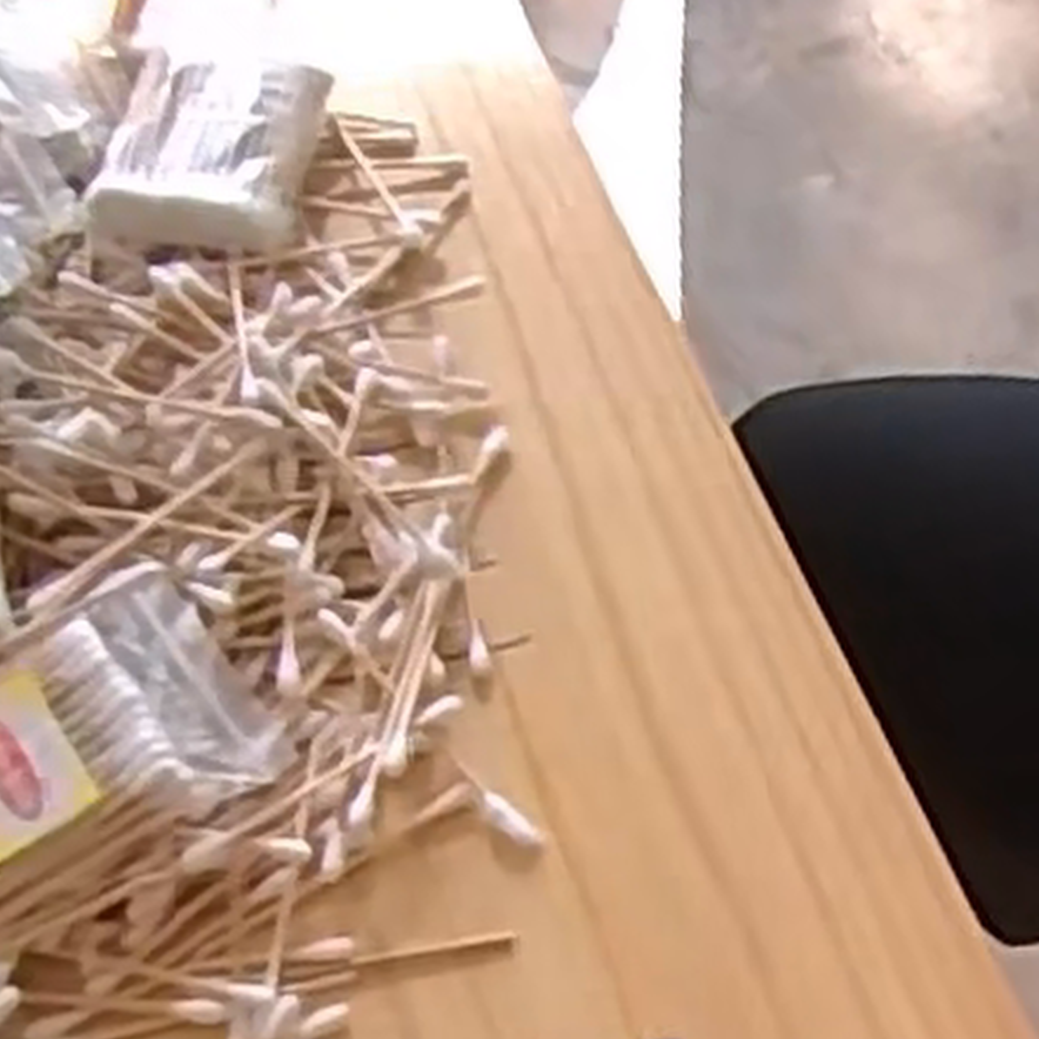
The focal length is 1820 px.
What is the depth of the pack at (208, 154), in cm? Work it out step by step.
Edge pixels: (103, 156), (315, 154)
Actual span ≈ 6.0 cm
Span in the image = √((315 - 103)² + (156 - 154)²) = 212 px
Distance from the camera = focal length × actual span / span in the image = 1820 × 6.0 / 212 = 51.5 cm
